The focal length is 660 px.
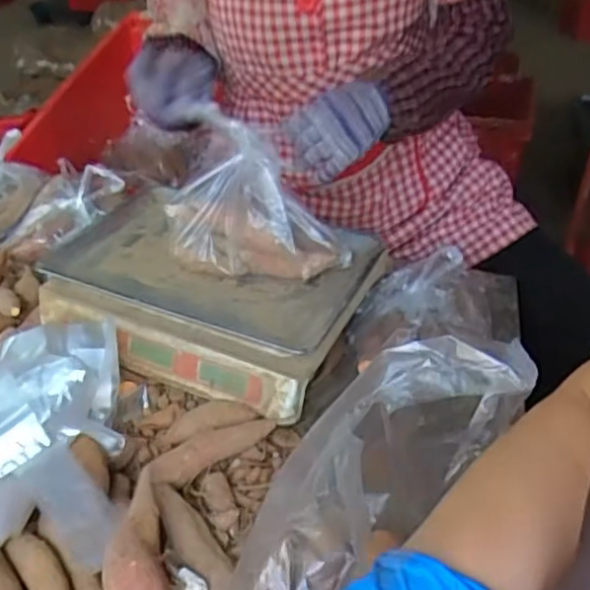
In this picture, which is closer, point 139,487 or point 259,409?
point 139,487

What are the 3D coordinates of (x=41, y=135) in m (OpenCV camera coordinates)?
(-0.523, -0.329, 1.326)

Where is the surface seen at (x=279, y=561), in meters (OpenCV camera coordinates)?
(-0.010, 0.159, 0.398)

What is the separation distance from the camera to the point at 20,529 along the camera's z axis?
1.549ft

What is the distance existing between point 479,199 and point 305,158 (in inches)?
14.87

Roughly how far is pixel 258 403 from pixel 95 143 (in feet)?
3.042

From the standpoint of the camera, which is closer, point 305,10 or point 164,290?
point 164,290

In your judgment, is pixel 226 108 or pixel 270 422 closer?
pixel 270 422

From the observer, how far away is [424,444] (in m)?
0.463

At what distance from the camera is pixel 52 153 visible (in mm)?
1364

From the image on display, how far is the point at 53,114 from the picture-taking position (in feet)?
4.263

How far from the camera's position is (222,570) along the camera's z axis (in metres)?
0.498

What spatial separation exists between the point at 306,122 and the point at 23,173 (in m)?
0.470

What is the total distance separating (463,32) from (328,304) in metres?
0.394

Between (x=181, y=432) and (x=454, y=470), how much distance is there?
274mm

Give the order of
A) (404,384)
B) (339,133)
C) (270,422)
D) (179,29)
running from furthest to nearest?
(179,29), (339,133), (270,422), (404,384)

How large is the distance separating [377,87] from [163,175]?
0.778 meters

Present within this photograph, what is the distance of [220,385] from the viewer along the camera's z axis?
2.199ft

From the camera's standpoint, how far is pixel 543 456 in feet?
1.179

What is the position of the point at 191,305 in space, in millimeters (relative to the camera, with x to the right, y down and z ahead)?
(-111, 11, 706)

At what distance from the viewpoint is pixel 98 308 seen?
719mm

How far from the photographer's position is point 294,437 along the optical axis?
669 millimetres

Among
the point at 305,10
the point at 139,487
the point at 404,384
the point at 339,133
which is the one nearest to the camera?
the point at 404,384
